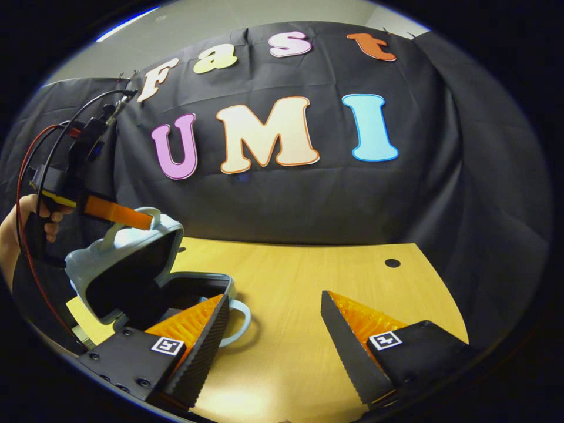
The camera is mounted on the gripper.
Does the point at x=414, y=172 appear closer to the camera than the point at x=215, y=241 in this picture? yes
Give the 3D distance separating the point at x=294, y=87 and the point at x=409, y=323. about 36 in
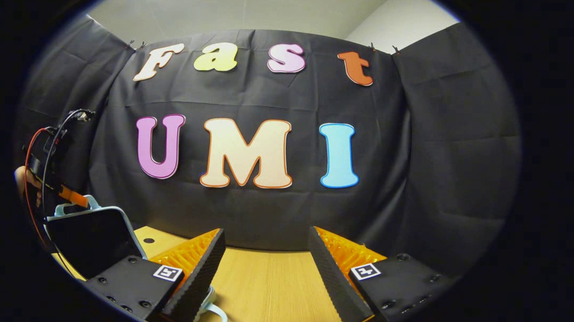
Does the point at x=256, y=249 appear closer to the camera than the point at x=354, y=72 in this picture? yes
Give the 3D distance separating the point at x=256, y=249 and the point at x=223, y=214. about 10 in
